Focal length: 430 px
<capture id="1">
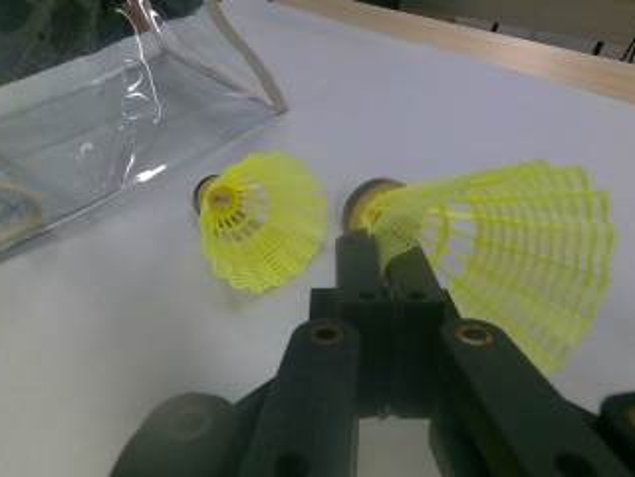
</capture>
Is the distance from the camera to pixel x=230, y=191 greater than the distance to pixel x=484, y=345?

Yes.

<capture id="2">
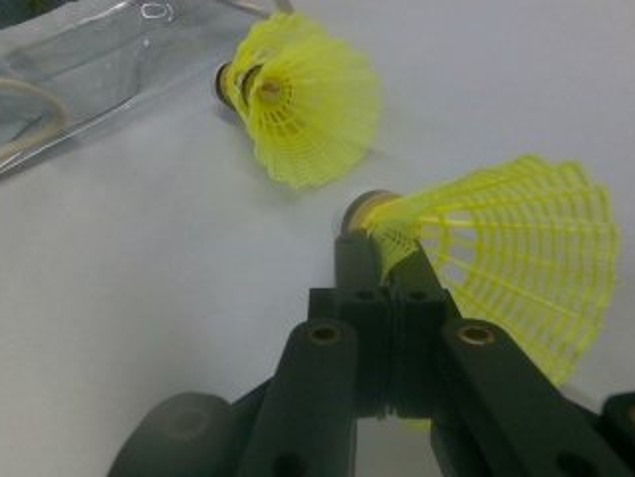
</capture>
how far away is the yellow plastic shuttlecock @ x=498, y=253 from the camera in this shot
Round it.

Approx. 0.15m.

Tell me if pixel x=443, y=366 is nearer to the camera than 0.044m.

No.

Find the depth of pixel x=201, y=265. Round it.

Approx. 0.19m.

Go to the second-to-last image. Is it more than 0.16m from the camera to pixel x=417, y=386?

No.

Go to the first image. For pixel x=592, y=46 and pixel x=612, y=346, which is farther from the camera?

Pixel x=592, y=46.

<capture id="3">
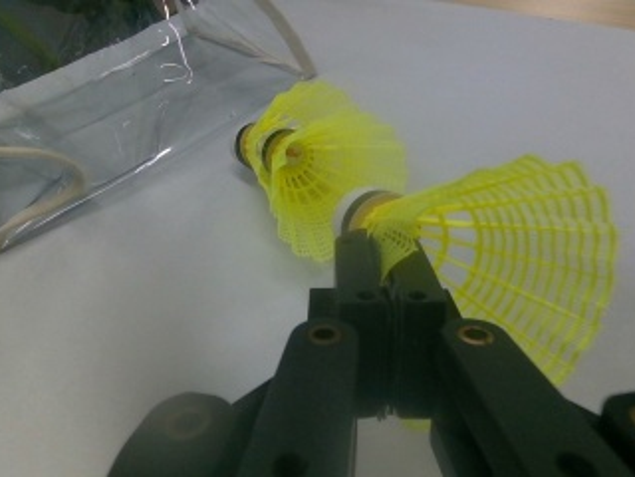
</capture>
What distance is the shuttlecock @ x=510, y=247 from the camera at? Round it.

Approx. 0.15m.

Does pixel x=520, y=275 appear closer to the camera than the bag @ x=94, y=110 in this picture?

Yes.

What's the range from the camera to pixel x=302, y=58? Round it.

Approx. 0.32m.

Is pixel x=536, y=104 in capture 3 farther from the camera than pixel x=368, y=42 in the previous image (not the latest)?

No.

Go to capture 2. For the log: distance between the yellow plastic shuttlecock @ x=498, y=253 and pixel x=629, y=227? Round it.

Approx. 0.06m.

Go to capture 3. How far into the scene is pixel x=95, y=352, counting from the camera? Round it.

Approx. 0.19m.

